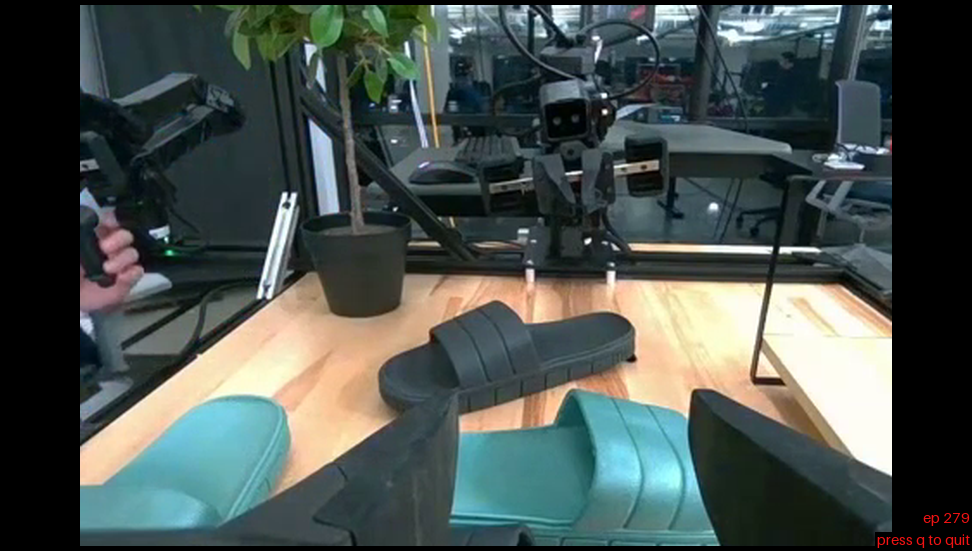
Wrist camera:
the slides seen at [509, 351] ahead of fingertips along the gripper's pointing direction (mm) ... 316
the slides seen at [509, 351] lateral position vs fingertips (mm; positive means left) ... 28
